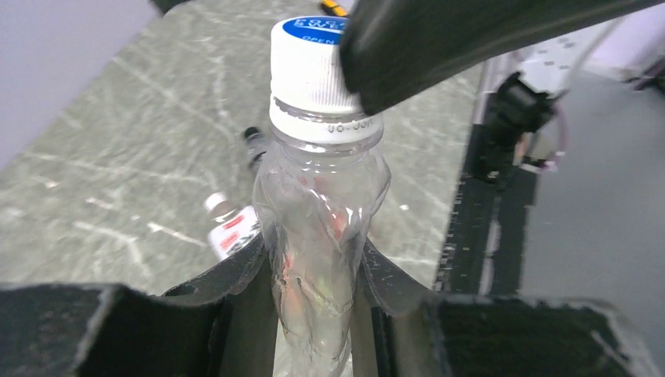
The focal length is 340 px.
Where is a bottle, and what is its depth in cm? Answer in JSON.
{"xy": [321, 184], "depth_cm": 9.4}
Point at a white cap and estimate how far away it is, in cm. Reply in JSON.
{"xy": [308, 86], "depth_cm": 7.5}
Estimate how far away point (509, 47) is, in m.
0.060
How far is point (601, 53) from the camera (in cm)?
71.2
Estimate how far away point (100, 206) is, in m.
0.523
